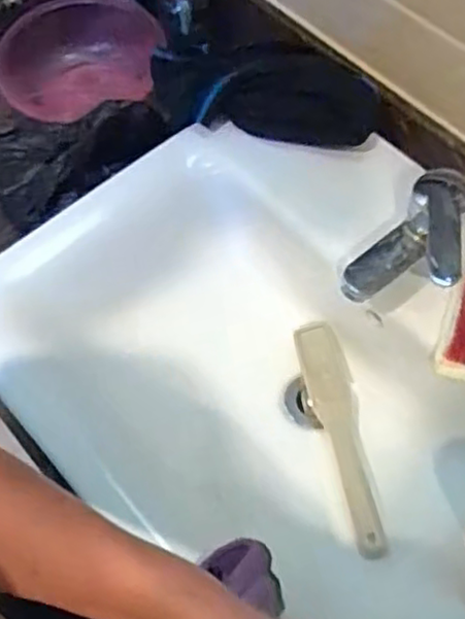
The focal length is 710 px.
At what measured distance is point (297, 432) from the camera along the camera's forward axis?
0.65 m

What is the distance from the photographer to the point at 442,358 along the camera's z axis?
1.780 feet

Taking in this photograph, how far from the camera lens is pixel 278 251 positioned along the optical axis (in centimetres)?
67.3

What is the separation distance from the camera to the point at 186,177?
66.3 cm

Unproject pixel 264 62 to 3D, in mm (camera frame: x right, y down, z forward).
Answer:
(28, -221, 636)

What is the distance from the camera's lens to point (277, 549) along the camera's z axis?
57.2cm

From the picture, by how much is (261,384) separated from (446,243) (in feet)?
0.78

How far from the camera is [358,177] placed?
653mm

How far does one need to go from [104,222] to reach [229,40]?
0.665 ft

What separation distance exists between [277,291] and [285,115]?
0.532 feet

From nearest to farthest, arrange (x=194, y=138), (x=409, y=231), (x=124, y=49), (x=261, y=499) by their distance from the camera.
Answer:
(x=409, y=231) → (x=261, y=499) → (x=194, y=138) → (x=124, y=49)

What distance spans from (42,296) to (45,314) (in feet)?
0.07

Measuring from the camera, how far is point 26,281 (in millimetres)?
594

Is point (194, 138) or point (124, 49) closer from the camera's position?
point (194, 138)

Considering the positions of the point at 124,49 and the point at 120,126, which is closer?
the point at 120,126

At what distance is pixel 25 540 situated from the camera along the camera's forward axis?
13.35 inches

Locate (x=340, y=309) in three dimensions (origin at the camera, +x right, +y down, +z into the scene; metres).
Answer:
(0.102, 0.000, 0.670)

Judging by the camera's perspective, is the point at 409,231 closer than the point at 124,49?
Yes

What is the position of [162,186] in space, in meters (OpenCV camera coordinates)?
(-0.066, -0.114, 0.660)

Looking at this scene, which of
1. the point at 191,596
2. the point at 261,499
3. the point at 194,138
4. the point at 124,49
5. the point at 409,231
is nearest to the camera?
the point at 191,596

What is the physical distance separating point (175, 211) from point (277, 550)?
0.32 metres

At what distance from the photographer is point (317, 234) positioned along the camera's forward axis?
2.191 ft

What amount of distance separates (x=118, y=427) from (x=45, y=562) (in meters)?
0.24
